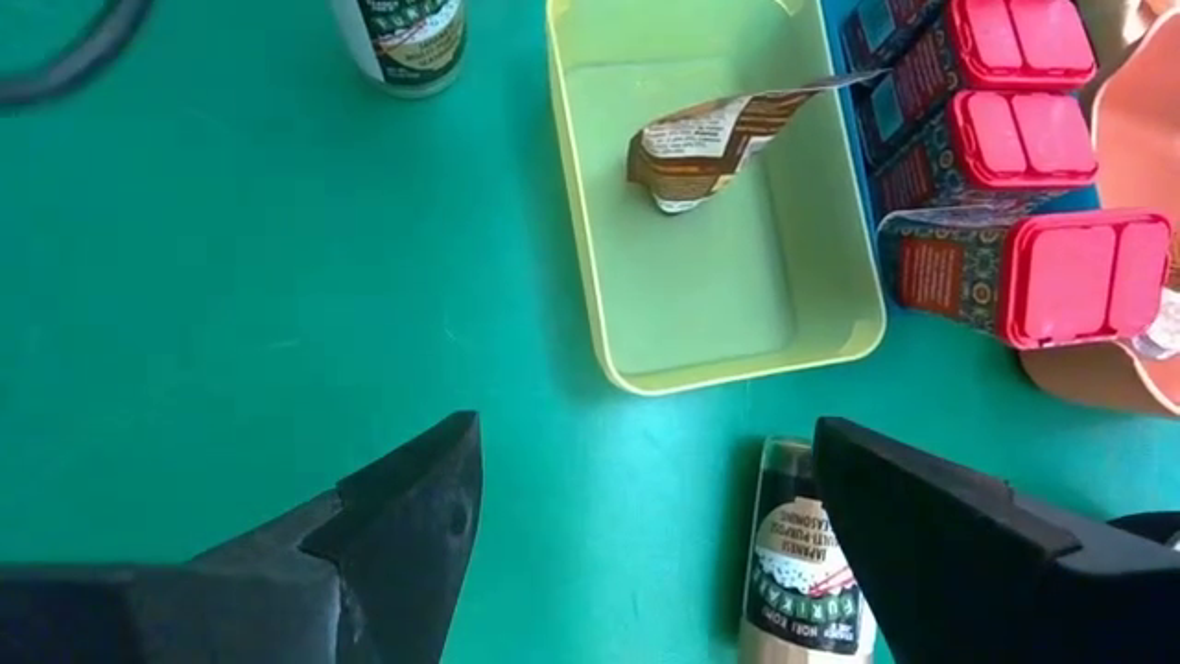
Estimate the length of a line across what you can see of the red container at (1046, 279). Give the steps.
True span ≈ 4.6 cm
Edges: (1024, 218), (1027, 347)
Span in the image = √((1027 - 1024)² + (347 - 218)²) = 129 px
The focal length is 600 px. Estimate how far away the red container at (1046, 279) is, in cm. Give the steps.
Depth = focal length · true span / span in the image = 600 · 4.6 / 129 = 21.4 cm
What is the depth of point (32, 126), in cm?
27.7
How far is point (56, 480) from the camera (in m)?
0.264
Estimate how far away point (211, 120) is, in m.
0.291
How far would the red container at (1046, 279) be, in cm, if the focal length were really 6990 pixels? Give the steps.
Depth = focal length · true span / span in the image = 6990 · 4.6 / 129 = 249.3 cm
